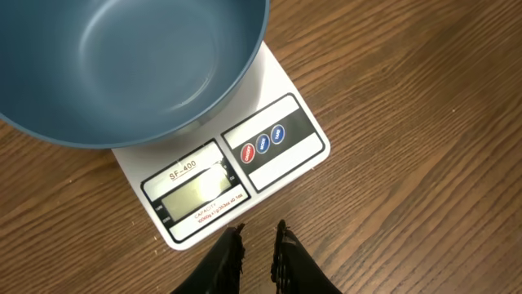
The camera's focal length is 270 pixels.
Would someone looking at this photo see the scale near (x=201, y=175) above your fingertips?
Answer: yes
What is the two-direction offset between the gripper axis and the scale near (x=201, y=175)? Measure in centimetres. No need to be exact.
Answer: left: 5 centimetres, then down: 4 centimetres
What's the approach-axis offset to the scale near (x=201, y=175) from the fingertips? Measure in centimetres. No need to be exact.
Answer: 11 centimetres
